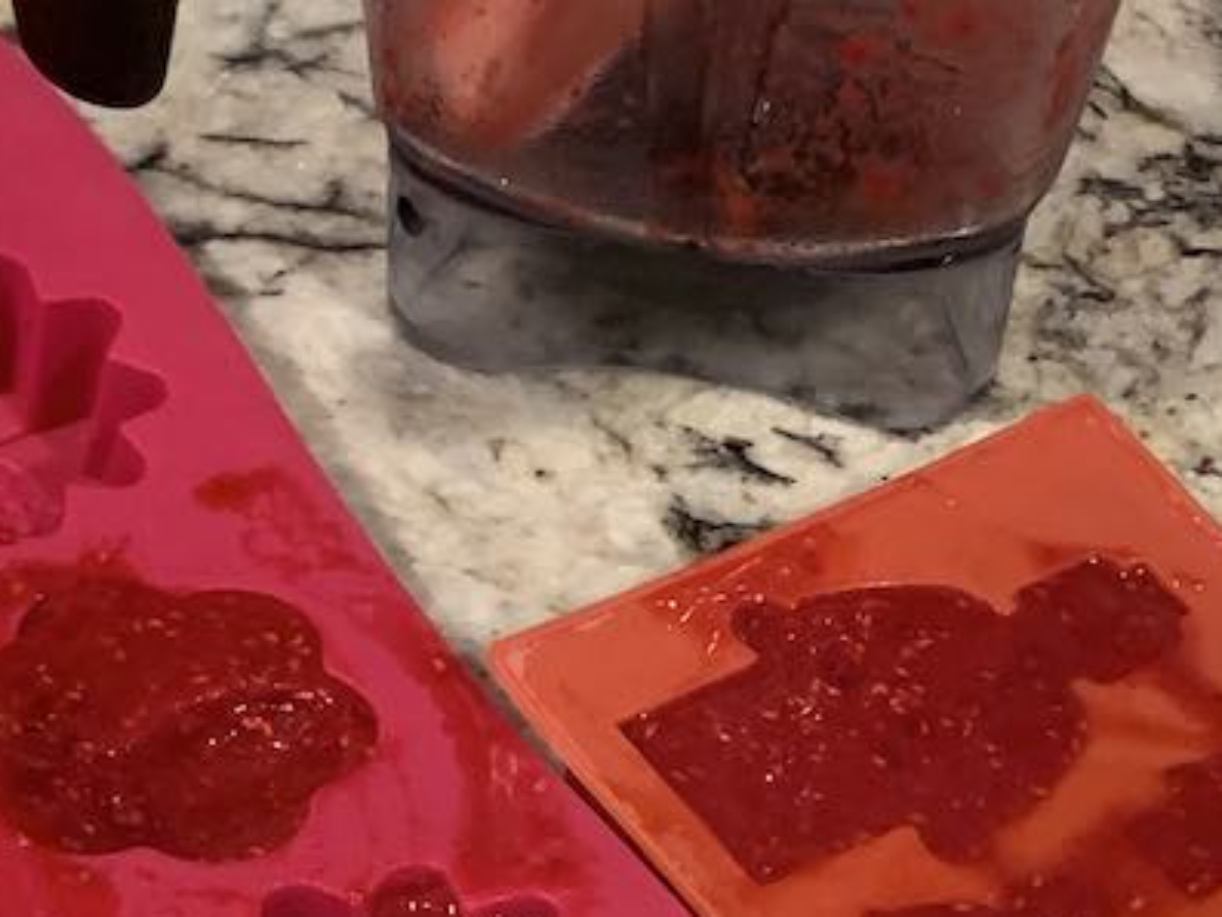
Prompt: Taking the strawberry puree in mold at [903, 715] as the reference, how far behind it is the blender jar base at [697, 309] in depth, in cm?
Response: About 10.2 cm.

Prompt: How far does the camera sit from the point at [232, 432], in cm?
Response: About 64.2 cm.

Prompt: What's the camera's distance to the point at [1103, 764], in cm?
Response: About 63.8 cm.

